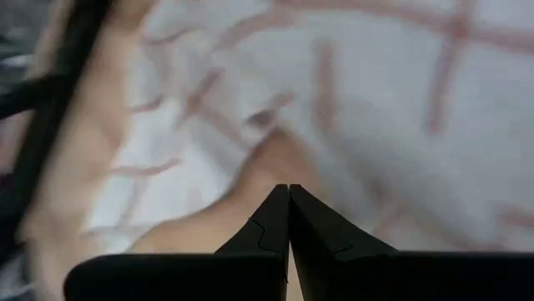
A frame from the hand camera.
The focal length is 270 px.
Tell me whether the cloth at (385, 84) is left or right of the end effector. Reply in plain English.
The side of the gripper that the cloth at (385, 84) is on is the right.
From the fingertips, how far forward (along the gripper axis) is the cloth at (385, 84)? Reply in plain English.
Only counting the approach direction, the cloth at (385, 84) is forward of the fingertip plane by 5.5 centimeters.
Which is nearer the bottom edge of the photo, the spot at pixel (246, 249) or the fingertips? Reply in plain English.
The spot at pixel (246, 249) is nearer the bottom of the photo than the fingertips.
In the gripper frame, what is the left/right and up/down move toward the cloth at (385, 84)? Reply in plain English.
In the gripper frame, pointing the fingers straight at the cloth at (385, 84) calls for a shift of 5.4 centimeters to the right and 3.9 centimeters up.
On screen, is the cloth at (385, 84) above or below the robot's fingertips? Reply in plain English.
The cloth at (385, 84) appears above the robot's fingertips in the shot.
